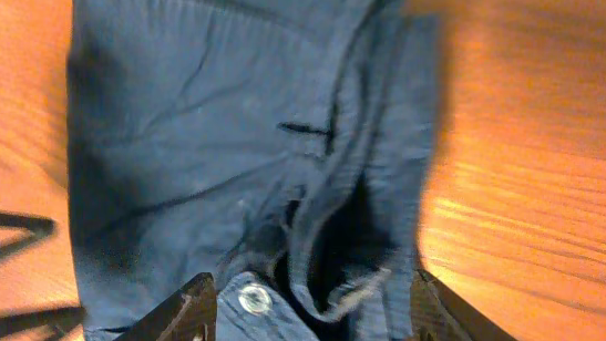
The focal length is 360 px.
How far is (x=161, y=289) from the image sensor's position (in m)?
0.29

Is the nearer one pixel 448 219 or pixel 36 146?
pixel 448 219

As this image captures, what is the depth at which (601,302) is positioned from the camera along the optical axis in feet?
0.67

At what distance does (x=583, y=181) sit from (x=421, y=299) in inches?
7.16

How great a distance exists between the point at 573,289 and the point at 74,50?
39.9cm

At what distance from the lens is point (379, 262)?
22.9 cm

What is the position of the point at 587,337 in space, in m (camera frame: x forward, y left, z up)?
(0.205, -0.167, -0.098)

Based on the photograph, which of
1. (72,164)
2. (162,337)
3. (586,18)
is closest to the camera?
(162,337)

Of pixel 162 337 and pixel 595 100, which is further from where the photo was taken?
pixel 595 100

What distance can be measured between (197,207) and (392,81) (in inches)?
6.65

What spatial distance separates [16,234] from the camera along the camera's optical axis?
329 millimetres

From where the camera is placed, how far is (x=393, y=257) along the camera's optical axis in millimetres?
229

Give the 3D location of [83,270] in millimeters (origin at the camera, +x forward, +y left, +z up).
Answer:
(295, 179, -82)

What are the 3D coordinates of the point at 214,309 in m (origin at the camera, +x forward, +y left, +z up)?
(0.098, 0.024, -0.038)

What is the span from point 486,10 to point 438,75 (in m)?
0.05

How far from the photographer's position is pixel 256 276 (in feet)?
0.75

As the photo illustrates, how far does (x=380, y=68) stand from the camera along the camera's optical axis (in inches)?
8.98

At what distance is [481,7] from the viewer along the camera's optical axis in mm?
215

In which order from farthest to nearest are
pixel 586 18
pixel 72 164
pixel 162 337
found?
1. pixel 72 164
2. pixel 586 18
3. pixel 162 337

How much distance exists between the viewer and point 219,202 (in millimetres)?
270

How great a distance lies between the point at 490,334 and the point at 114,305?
0.30 m

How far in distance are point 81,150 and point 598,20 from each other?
1.227 feet

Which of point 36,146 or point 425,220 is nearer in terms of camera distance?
point 425,220
